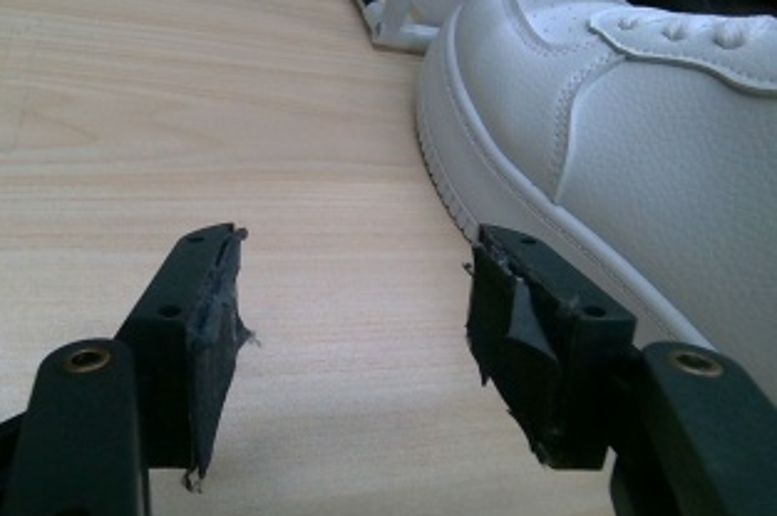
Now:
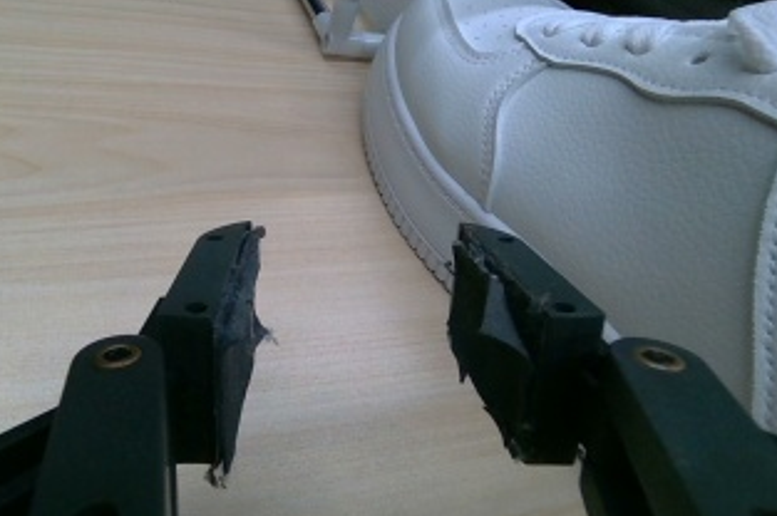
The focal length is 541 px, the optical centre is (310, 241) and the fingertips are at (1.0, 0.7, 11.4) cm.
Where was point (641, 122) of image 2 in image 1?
[733, 117]
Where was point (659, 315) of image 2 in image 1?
[749, 314]
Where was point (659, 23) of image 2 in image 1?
[751, 18]
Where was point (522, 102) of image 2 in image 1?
[598, 95]
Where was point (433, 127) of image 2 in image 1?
[498, 118]
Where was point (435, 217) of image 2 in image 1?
[497, 208]
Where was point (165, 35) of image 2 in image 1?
[216, 16]
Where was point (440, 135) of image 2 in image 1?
[507, 125]
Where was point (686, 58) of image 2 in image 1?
out of view
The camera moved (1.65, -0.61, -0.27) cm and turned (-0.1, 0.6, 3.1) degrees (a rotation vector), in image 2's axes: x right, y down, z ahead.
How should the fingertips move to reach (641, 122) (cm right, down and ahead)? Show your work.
Same point in image 1: (733, 117)
Lens distortion: small
Without the rotation = (733, 117) rotated by (0.1, -0.6, -3.1) degrees = (717, 95)
Parallax in x = 717 − 641 = 76 px
Pixels from centre = 717 − 310 = 407 px
Depth = (focal length × move right − pixels from centre × move ahead) / parallax = (541 × 1.65 − 407 × (-0.27)) / 76 = (892.65 − (-109.89)) / 76 = 1002.54 / 76 = 13.2 cm
Right of the camera = (x − centre x) × depth / focal length = (641 − 310) × 13.2 / 541 = 8.1 cm
Down from the camera = (y − centre y) × depth / focal length = (122 − 241) × 13.2 / 541 = -2.9 cm
Offset = (right, down, depth) − fingertips = (8.1, -2.9, 13.2) − (1.0, 0.7, 11.4) = (7.1, -3.6, 1.8) cm
Between the fingers? no
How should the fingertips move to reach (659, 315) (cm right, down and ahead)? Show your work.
Same point in image 1: (749, 314)
Lens distortion: small
Without the rotation = (749, 314) rotated by (0.1, -0.6, -3.1) degrees = (743, 289)
Parallax in x = 743 − 659 = 84 px
Pixels from centre = 743 − 310 = 433 px
Depth = (focal length × move right − pixels from centre × move ahead) / parallax = (541 × 1.65 − 433 × (-0.27)) / 84 = (892.65 − (-116.91)) / 84 = 1009.56 / 84 = 12.0 cm
Right of the camera = (x − centre x) × depth / focal length = (659 − 310) × 12.0 / 541 = 7.7 cm
Down from the camera = (y − centre y) × depth / focal length = (315 − 241) × 12.0 / 541 = 1.6 cm
Offset = (right, down, depth) − fingertips = (7.7, 1.6, 12.0) − (1.0, 0.7, 11.4) = (6.7, 0.9, 0.6) cm
Between the fingers? no
